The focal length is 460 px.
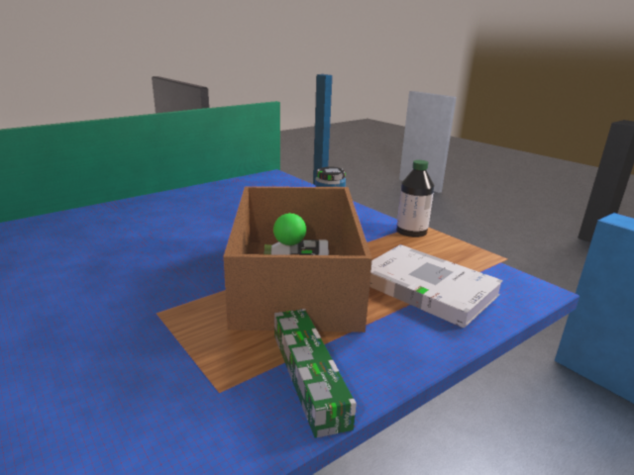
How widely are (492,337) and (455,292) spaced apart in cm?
8.8

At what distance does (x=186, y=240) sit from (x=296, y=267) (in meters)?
0.393

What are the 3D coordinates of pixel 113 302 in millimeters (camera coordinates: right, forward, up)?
(-327, 717, -104)

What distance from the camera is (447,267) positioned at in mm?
810

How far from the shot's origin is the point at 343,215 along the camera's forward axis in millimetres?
906

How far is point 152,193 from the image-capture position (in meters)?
1.191

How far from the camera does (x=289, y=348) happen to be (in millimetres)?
570

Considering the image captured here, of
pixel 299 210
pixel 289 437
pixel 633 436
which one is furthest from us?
pixel 633 436

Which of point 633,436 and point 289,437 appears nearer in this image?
point 289,437

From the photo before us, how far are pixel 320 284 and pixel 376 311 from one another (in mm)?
134

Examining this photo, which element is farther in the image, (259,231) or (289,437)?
(259,231)

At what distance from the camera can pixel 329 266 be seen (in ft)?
2.059

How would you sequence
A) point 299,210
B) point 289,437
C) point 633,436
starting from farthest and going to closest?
point 633,436
point 299,210
point 289,437

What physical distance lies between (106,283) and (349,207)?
0.441 metres

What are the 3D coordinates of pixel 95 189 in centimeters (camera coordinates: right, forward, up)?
(-54.5, 109.4, 11.8)

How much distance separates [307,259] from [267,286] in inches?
2.70

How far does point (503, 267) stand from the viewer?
2.883 ft

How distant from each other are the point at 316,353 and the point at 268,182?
31.78 inches

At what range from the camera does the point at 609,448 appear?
1581 mm

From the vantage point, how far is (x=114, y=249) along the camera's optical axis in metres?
0.885

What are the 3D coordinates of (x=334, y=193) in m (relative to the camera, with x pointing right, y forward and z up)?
(0.032, 0.893, 0.085)

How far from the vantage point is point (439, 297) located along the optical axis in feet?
2.364

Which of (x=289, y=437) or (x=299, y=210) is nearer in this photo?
(x=289, y=437)
